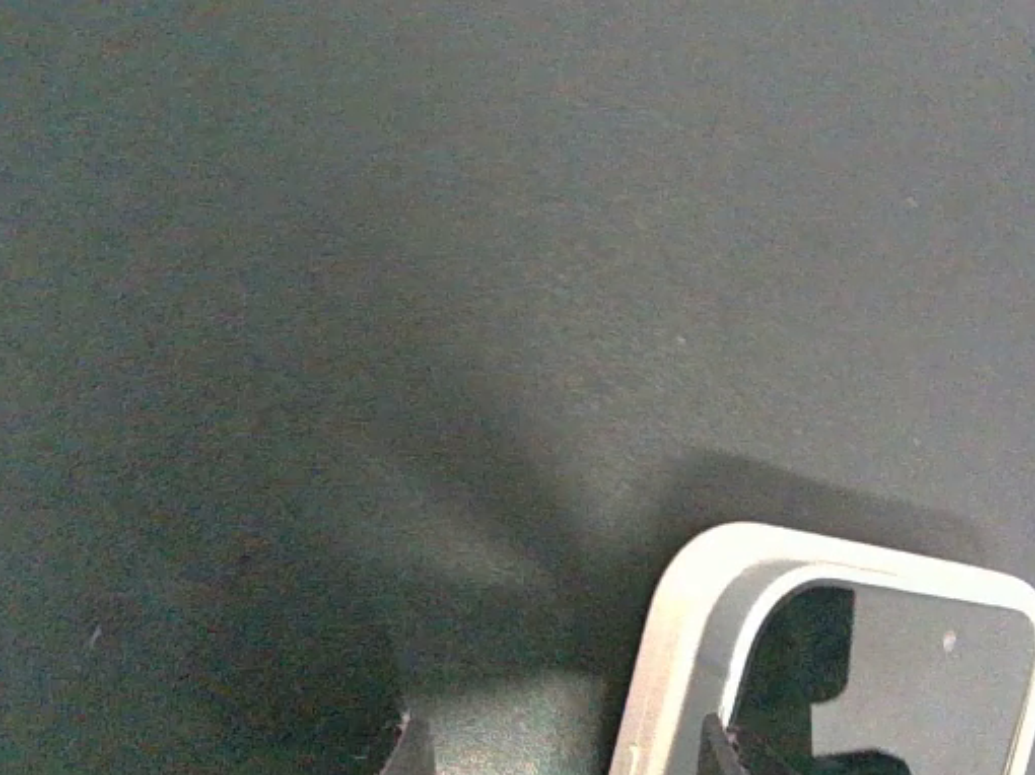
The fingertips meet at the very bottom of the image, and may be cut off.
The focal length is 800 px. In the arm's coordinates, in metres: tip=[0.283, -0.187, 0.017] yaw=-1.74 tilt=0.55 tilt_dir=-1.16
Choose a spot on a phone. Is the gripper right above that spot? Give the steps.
Phone: pixel (847, 644)
Where the gripper would land: (519, 725)
Offset right in the picture ≈ 0.044 m
Offset up in the picture ≈ 0.009 m
Picture right, in the arm's axes = (cos(yaw), sin(yaw)) = (cos(-1.74), sin(-1.74)) = (-0.168, -0.986)
Picture up, in the arm's axes = (-sin(yaw), cos(yaw)) = (0.986, -0.168)
Move = offset right × picture right + offset up × picture up = 0.044 × (-0.168, -0.986) + 0.009 × (0.986, -0.168) = (0.001, -0.045) m
New position = tip + move = (0.283, -0.187) + (0.001, -0.045) = (0.284, -0.232) m
Length of the move = √(0.001² + (-0.045)²) = 0.045 m
Lined up (within 0.02 m)? 0.045 ≥ 0.02, so no
